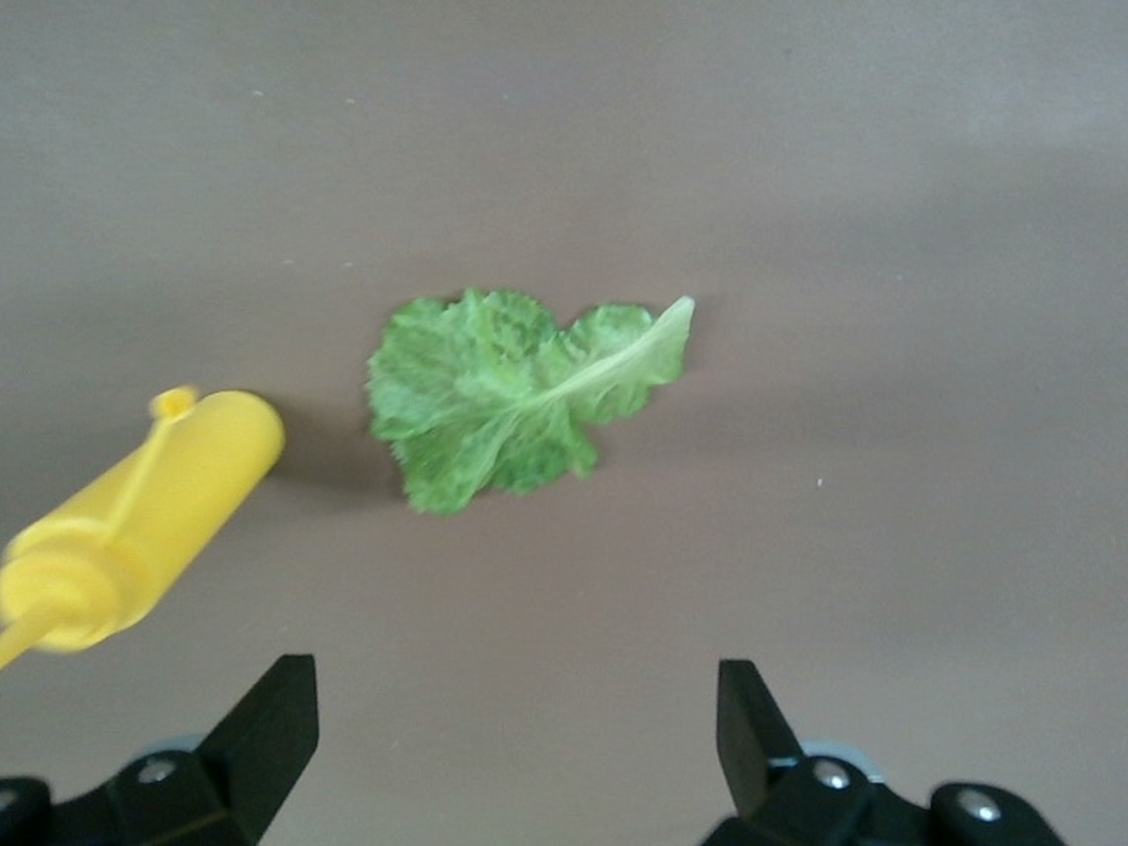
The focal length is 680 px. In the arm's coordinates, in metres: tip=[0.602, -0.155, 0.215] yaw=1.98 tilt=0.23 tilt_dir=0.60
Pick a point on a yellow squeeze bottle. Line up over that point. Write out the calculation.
Yellow squeeze bottle: at (92, 564)
Going straight down, the gripper lands at: (525, 419)
Gap right in the picture ≈ -0.142 m
Gap up in the picture ≈ -0.005 m
Picture right, in the arm's axes = (cos(yaw), sin(yaw)) = (cos(1.98), sin(1.98)) = (-0.398, 0.917)
Picture up, in the arm's axes = (-sin(yaw), cos(yaw)) = (-0.917, -0.398)
Move = gap right × picture right + gap up × picture up = -0.142 × (-0.398, 0.917) + (-0.005) × (-0.917, -0.398) = (0.061, -0.128) m
New position = tip + move = (0.602, -0.155) + (0.061, -0.128) = (0.663, -0.283) m
Distance to move = √(0.061² + (-0.128)²) = 0.142 m
Lined up before the move (within 0.02 m)? 0.142 ≥ 0.02, so no
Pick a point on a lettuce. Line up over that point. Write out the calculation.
Lettuce: at (487, 392)
Going straight down, the gripper lands at: (525, 419)
Gap right in the picture ≈ -0.018 m
Gap up in the picture ≈ 0.016 m
Picture right, in the arm's axes = (cos(yaw), sin(yaw)) = (cos(1.98), sin(1.98)) = (-0.398, 0.917)
Picture up, in the arm's axes = (-sin(yaw), cos(yaw)) = (-0.917, -0.398)
Move = gap right × picture right + gap up × picture up = -0.018 × (-0.398, 0.917) + 0.016 × (-0.917, -0.398) = (-0.008, -0.023) m
New position = tip + move = (0.602, -0.155) + (-0.008, -0.023) = (0.594, -0.178) m
Distance to move = √((-0.008)² + (-0.023)²) = 0.024 m
Lined up before the move (within 0.02 m)? 0.024 ≥ 0.02, so no
